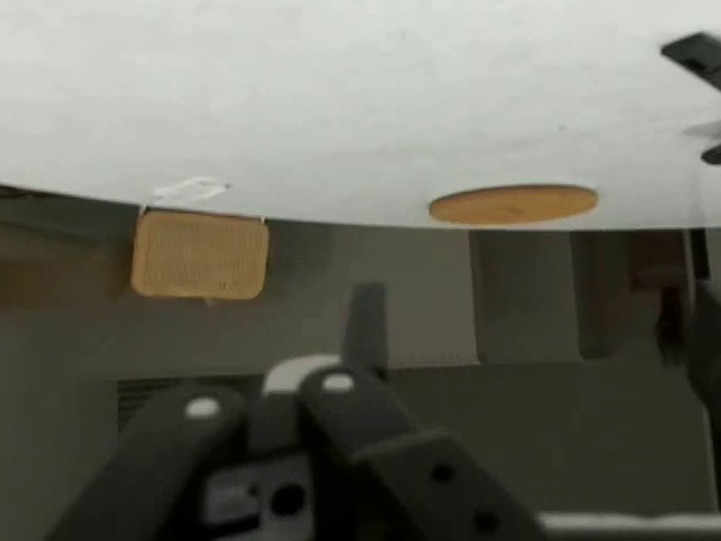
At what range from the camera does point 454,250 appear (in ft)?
20.20

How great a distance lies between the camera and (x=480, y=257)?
263.37 inches

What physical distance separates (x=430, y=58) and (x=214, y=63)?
4.90 inches

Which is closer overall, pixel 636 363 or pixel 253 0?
pixel 253 0

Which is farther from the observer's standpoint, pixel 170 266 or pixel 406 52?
pixel 170 266

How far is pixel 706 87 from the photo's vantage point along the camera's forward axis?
0.57 metres

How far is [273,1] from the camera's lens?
39.9cm

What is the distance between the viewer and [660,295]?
6.63m

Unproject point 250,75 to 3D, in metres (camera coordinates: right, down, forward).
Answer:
(-0.066, -0.117, 0.504)

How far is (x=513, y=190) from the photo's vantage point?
0.90m

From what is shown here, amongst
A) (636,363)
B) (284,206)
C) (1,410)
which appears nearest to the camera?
(284,206)

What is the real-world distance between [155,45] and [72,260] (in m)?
4.54

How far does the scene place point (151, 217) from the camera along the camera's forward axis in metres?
2.77

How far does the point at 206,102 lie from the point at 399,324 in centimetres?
560.4

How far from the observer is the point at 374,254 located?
615.2cm

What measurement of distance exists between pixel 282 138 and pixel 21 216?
4266mm

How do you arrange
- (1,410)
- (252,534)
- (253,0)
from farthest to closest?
1. (1,410)
2. (253,0)
3. (252,534)

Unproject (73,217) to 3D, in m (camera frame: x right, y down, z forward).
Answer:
(-1.575, -0.291, 4.688)

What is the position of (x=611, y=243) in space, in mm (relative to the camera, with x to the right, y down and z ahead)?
(2026, -221, 6786)

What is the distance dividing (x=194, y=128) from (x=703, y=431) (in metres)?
6.42

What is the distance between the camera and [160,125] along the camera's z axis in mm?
604

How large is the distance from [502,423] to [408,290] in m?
1.40

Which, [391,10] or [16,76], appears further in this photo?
[16,76]
